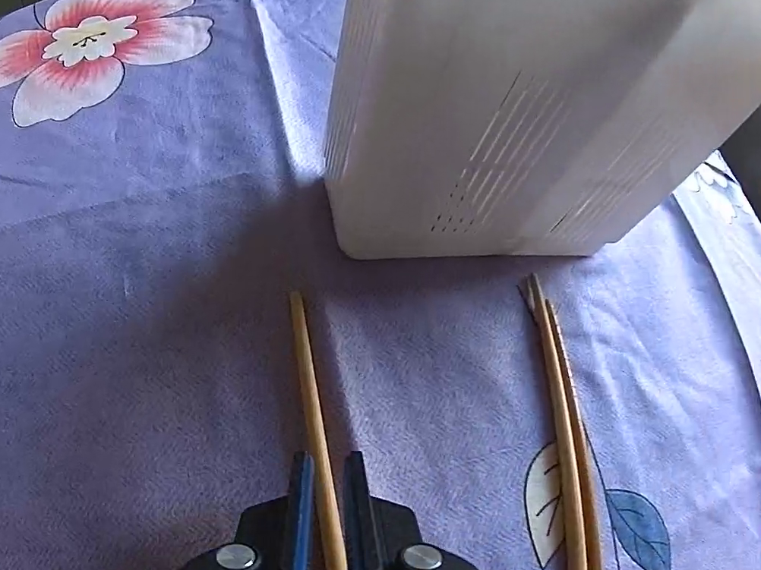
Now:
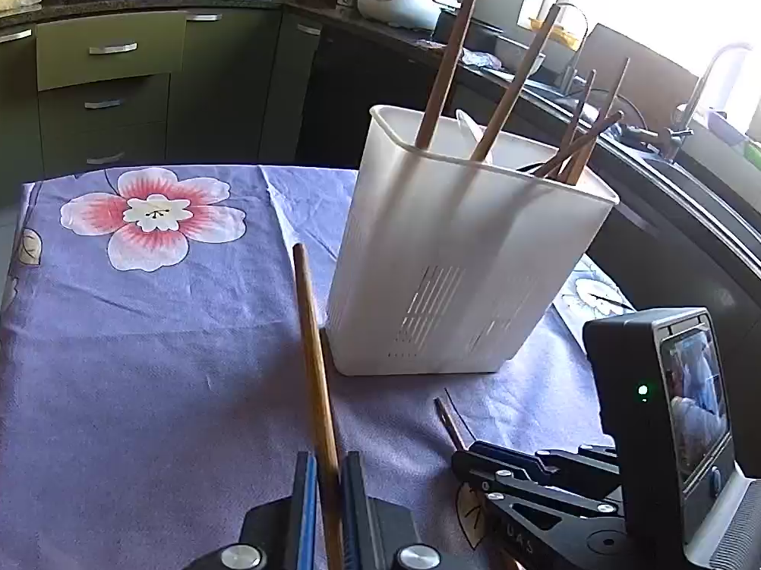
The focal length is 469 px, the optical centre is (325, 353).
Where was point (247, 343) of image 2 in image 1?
[194, 212]
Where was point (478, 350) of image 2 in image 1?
[571, 226]
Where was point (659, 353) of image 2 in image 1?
moved
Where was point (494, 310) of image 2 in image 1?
[615, 169]
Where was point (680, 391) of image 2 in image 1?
moved
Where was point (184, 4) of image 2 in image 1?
out of view
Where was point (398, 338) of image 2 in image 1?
[448, 202]
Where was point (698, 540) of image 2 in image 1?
out of view
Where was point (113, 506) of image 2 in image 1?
out of view
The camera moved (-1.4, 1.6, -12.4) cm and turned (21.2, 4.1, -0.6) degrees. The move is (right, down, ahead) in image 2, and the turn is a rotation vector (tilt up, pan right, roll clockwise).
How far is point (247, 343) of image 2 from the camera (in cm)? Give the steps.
Match in image 1: (194, 212)
Lens distortion: too large to triangulate
Estimated depth ≈ 30.3 cm
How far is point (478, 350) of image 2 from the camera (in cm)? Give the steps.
Match in image 1: (571, 226)
Lens distortion: too large to triangulate
Estimated depth ≈ 30.3 cm
